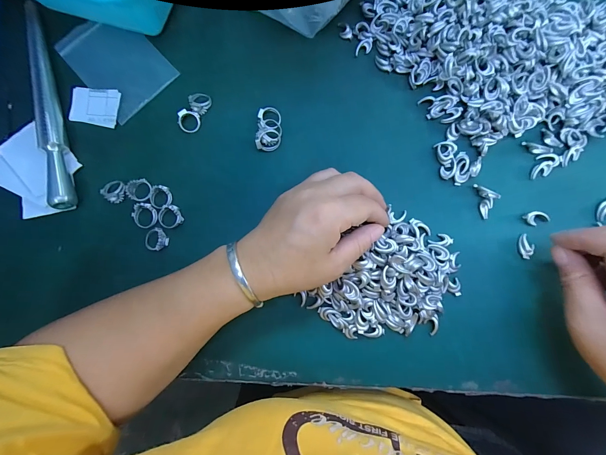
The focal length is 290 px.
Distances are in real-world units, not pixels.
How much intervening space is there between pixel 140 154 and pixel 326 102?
19.5cm

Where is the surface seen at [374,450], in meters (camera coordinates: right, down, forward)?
(0.045, 0.142, 0.182)

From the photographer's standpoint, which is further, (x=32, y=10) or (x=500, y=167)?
(x=32, y=10)

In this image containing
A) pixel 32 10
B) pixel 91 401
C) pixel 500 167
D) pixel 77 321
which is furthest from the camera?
pixel 32 10

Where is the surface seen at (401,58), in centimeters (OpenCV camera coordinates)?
(9.6, -16.3, 27.5)

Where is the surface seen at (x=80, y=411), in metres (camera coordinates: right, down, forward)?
(-0.136, 0.113, 0.174)

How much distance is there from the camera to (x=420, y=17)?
0.882 ft

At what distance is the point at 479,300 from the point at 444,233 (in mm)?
64

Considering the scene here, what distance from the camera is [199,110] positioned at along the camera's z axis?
28.3cm

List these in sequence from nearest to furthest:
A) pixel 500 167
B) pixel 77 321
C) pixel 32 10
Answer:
pixel 77 321, pixel 500 167, pixel 32 10

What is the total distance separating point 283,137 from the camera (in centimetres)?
27.9

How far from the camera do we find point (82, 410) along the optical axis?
0.175 m

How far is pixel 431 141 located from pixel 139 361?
0.976 feet

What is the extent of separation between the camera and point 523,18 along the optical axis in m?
0.256

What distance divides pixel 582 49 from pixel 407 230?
21.7 cm

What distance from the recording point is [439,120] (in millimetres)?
270

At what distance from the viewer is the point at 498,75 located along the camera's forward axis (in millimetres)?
258

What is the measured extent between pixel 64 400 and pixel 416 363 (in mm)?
250

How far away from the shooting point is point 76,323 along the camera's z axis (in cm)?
21.3

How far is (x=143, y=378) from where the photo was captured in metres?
0.202

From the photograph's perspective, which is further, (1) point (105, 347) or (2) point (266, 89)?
(2) point (266, 89)

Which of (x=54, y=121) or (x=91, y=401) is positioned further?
(x=54, y=121)

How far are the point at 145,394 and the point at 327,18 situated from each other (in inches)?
14.08
